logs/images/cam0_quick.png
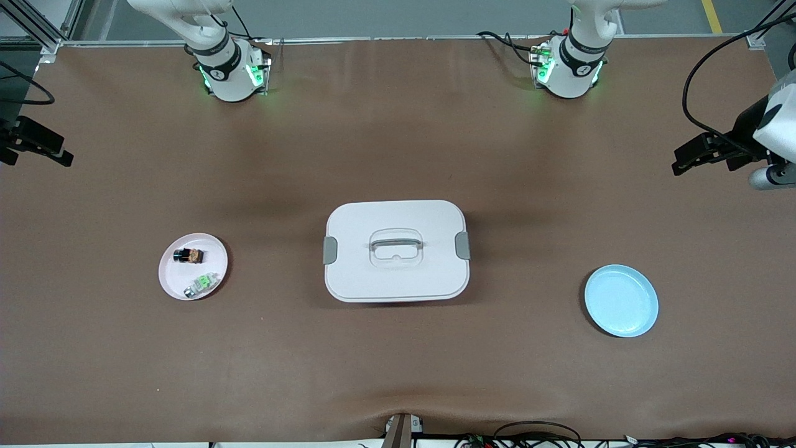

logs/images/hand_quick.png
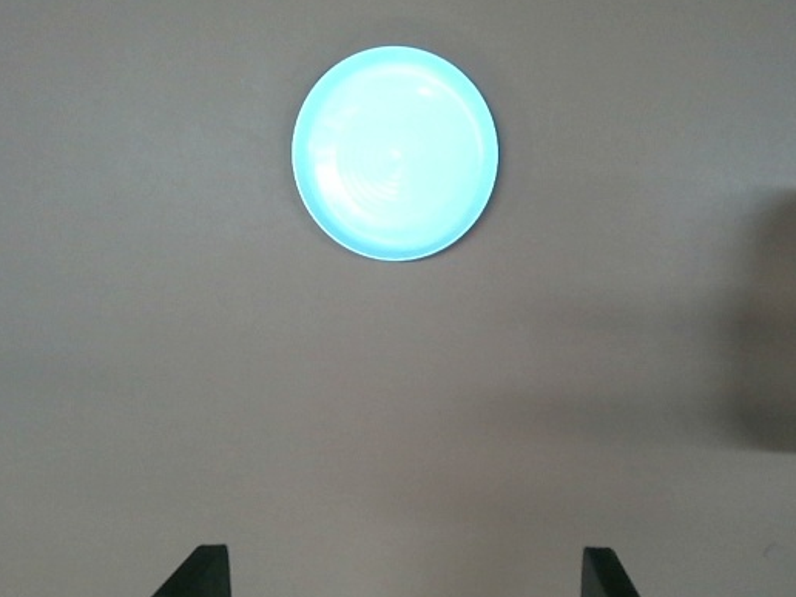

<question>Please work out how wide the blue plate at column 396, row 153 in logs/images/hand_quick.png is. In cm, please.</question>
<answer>Approx. 18.8 centimeters</answer>
